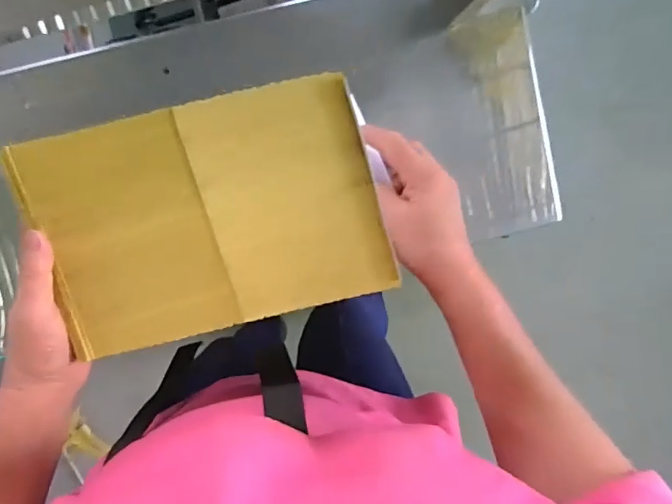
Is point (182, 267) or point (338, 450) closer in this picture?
point (338, 450)

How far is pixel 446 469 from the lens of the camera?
280 millimetres

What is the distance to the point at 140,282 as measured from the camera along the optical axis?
0.358 meters

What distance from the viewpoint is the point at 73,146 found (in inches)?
13.36

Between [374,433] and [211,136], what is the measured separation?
227 millimetres

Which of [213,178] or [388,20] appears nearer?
[213,178]

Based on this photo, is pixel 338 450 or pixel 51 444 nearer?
pixel 338 450

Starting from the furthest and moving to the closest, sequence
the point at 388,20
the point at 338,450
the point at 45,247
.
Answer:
the point at 388,20 → the point at 45,247 → the point at 338,450

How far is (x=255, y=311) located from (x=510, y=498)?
0.646 feet

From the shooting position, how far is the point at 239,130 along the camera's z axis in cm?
34.2

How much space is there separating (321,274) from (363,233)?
42 millimetres

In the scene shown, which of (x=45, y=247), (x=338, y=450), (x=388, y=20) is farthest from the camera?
(x=388, y=20)

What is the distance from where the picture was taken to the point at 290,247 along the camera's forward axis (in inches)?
14.18

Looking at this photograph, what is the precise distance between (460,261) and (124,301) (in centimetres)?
24.9

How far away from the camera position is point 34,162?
0.337 meters

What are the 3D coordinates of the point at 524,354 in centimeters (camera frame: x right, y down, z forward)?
(13.4, 7.3, 36.6)

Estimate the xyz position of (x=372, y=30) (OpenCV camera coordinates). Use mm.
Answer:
(36, -218, 495)

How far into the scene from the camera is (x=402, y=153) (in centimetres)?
40.0

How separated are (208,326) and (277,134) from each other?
0.147 meters

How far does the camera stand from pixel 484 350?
1.220 feet

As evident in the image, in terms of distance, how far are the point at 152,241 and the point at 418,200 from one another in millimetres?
200

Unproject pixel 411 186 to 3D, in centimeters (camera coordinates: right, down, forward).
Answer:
(5.8, -5.1, 39.1)

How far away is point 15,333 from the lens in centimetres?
33.3
